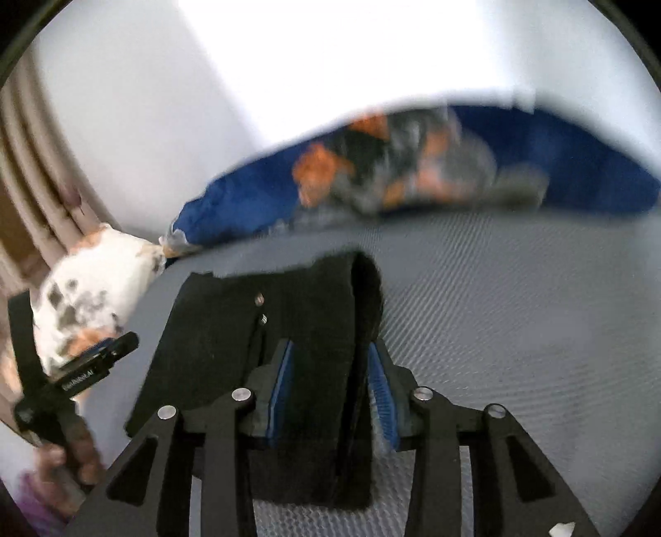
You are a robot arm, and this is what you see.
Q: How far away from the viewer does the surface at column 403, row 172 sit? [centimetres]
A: 24.0 centimetres
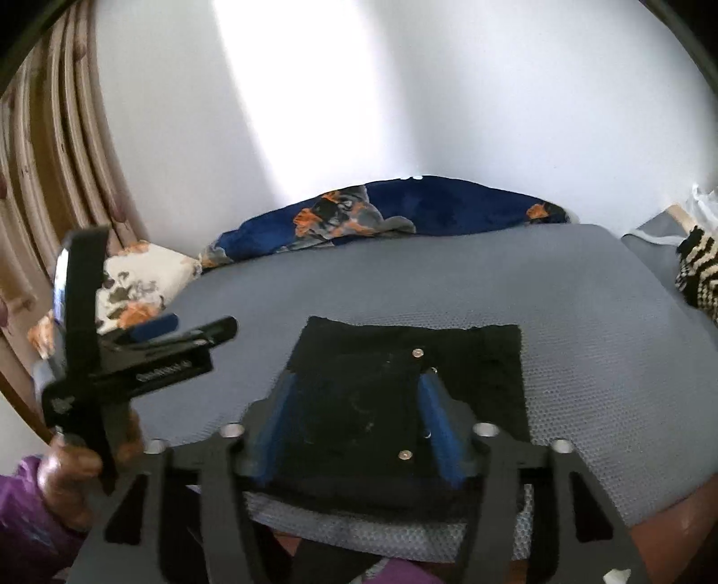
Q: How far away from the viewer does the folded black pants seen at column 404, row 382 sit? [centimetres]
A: 24.6 centimetres
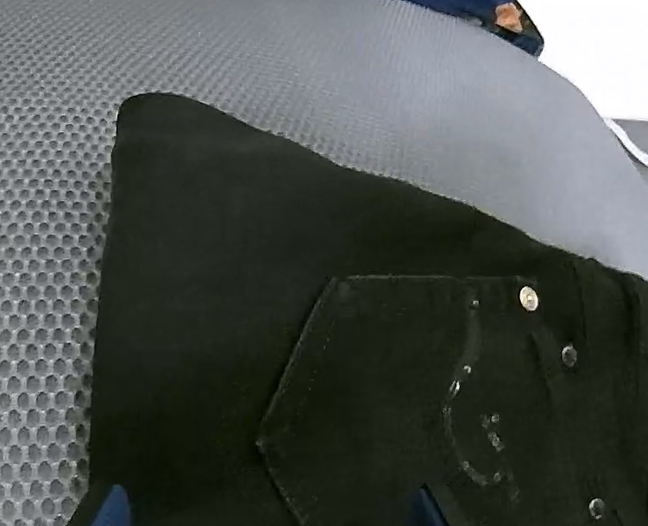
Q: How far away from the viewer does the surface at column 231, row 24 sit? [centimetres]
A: 30.6 centimetres
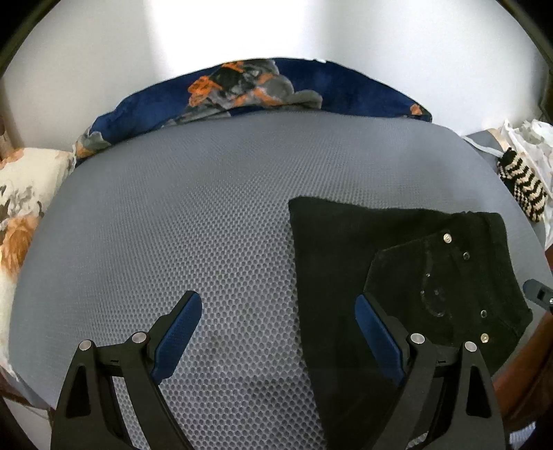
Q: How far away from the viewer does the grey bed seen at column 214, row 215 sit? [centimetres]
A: 24.3 centimetres
